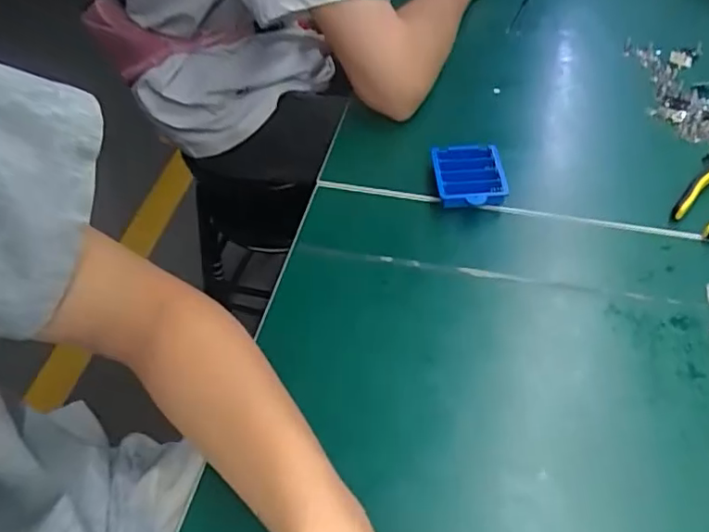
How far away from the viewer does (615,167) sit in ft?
1.883

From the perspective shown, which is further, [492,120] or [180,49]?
[180,49]

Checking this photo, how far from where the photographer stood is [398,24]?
576mm

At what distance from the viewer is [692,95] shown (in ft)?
1.941

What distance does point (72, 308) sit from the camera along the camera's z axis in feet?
1.185

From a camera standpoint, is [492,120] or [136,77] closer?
[492,120]

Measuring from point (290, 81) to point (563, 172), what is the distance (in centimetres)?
45.3

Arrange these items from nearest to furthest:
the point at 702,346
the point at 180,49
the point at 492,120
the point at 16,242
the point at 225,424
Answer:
1. the point at 16,242
2. the point at 225,424
3. the point at 702,346
4. the point at 492,120
5. the point at 180,49

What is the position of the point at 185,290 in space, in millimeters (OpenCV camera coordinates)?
(-116, 18, 416)

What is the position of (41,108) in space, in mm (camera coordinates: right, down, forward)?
(-147, -74, 295)

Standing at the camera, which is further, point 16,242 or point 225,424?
point 225,424

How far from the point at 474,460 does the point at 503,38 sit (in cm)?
51.5

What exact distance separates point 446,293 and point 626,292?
15.3 centimetres

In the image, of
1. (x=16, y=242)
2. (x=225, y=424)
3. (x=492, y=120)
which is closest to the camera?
(x=16, y=242)

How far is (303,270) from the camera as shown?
0.493 metres

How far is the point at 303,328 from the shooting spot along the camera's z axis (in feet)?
1.466

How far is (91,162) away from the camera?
31.7cm

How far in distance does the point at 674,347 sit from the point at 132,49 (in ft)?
2.544

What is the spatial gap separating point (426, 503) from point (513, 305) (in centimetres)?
17.6

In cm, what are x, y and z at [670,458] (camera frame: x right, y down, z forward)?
(22.1, 13.5, 36.3)

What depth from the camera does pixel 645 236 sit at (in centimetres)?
48.4

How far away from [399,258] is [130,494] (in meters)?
0.296

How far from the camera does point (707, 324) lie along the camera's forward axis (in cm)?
42.3
